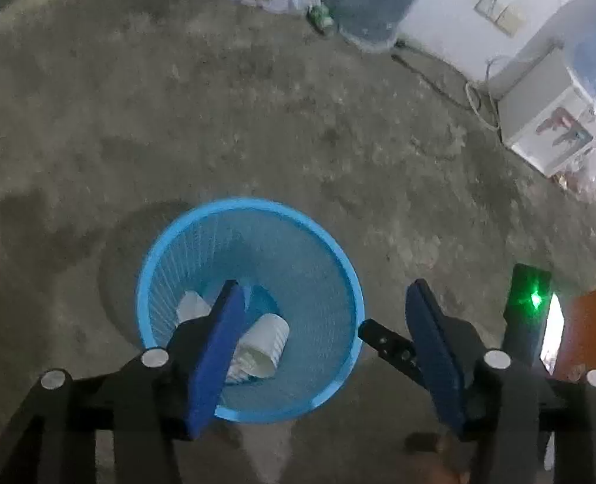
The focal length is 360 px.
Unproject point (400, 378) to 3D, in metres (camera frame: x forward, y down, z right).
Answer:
(0.633, 0.262, 0.188)

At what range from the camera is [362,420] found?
0.579m

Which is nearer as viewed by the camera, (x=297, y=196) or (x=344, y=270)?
(x=344, y=270)

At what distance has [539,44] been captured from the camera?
926 mm

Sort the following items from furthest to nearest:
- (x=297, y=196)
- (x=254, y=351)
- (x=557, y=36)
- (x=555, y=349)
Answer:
(x=557, y=36) > (x=297, y=196) > (x=254, y=351) > (x=555, y=349)

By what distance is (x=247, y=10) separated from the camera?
2.919ft

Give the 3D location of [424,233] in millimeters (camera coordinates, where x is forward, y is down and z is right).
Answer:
(780, -17, 284)

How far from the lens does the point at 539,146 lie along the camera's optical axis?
3.328ft

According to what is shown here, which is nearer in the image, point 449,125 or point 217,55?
point 217,55

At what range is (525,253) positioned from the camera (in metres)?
0.890

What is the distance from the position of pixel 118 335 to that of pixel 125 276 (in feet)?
0.313

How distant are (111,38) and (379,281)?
0.836 meters

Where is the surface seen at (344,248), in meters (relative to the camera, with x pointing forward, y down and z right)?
(0.691, 0.013, 0.090)

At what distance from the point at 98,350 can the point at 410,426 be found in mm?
555

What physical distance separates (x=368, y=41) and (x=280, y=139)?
533 millimetres

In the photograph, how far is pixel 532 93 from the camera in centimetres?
96.3

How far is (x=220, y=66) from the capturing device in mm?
767

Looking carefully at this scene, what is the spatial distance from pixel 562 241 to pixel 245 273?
1.068 metres

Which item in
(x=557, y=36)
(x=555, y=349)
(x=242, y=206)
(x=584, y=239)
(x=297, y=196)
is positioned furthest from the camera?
(x=584, y=239)

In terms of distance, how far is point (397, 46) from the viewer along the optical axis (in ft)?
3.511

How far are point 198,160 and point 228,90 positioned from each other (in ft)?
0.680

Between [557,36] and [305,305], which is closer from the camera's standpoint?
[305,305]

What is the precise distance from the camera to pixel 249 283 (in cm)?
56.6
